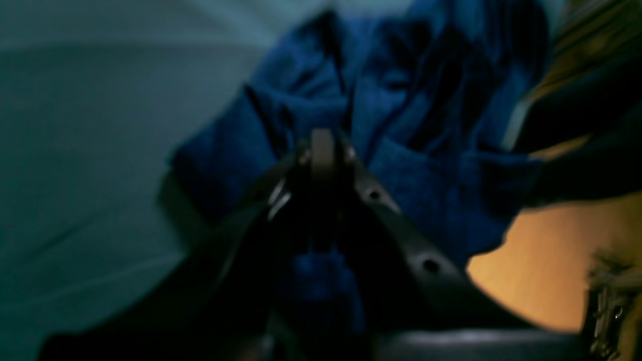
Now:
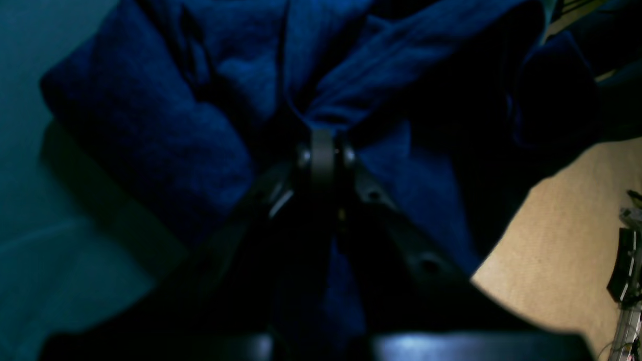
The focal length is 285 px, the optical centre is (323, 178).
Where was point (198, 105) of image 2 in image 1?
hidden
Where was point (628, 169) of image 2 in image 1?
[591, 233]
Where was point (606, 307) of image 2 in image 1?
out of view
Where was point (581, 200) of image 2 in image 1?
[549, 259]
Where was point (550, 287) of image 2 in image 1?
hidden
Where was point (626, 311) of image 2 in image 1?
out of view
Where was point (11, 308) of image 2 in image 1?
hidden
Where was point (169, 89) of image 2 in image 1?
[265, 162]
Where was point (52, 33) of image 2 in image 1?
[166, 104]
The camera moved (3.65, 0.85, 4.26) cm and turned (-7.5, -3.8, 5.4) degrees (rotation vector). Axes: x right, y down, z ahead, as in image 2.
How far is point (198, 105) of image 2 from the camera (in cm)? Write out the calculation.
Same point in image 1: hidden, so can't triangulate
Depth ≈ 11.1 cm
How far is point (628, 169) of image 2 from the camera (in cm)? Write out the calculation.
Same point in image 1: (591, 233)
Lens distortion: too large to triangulate
Depth ≈ 139.5 cm
